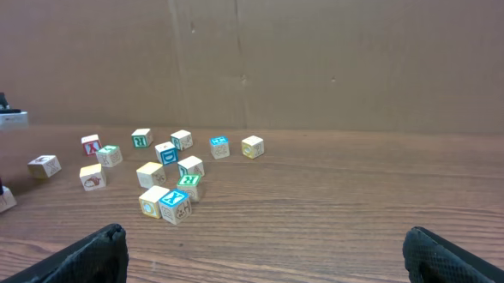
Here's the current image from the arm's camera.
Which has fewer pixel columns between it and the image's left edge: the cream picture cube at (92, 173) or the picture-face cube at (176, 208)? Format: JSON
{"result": "the cream picture cube"}
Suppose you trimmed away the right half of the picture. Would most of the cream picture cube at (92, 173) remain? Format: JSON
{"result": "yes"}
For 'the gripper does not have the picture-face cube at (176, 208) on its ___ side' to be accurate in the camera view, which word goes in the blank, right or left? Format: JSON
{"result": "right"}
